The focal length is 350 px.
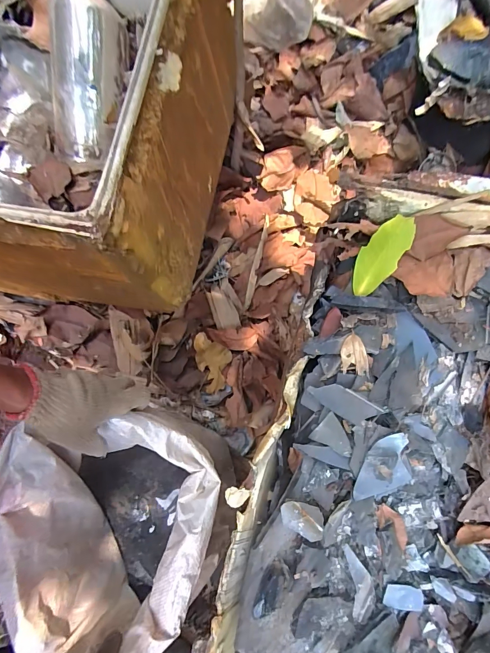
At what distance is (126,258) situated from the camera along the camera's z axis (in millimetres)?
436

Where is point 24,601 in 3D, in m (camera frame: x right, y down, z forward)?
(-0.284, 0.365, 0.448)

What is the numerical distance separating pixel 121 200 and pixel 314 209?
1.736 ft

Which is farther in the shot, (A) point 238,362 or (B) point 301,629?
(A) point 238,362

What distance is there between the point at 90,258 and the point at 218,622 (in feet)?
1.43

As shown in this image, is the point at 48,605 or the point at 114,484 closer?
the point at 48,605

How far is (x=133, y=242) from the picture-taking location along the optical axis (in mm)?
436

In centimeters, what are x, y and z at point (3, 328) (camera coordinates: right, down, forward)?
(-51.1, 2.0, 82.7)

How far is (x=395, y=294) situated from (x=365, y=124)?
554 mm

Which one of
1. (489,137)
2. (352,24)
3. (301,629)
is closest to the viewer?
(301,629)

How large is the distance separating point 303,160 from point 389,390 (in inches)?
24.28

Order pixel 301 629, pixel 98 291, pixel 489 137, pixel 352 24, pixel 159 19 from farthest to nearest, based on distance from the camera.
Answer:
pixel 352 24
pixel 489 137
pixel 98 291
pixel 159 19
pixel 301 629

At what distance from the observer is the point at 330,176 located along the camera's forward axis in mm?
865

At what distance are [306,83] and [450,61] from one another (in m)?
0.31

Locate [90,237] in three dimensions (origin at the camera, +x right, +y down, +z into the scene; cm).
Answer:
(-15.4, -8.5, 39.7)

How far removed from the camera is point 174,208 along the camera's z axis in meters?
0.52

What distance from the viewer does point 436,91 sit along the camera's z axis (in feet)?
2.25

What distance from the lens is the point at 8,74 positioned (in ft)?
2.16

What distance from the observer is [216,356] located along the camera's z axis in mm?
772

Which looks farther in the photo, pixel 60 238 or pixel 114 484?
pixel 114 484

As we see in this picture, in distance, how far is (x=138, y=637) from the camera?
1.444ft

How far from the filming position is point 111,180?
404 mm

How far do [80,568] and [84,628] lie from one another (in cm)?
8.4
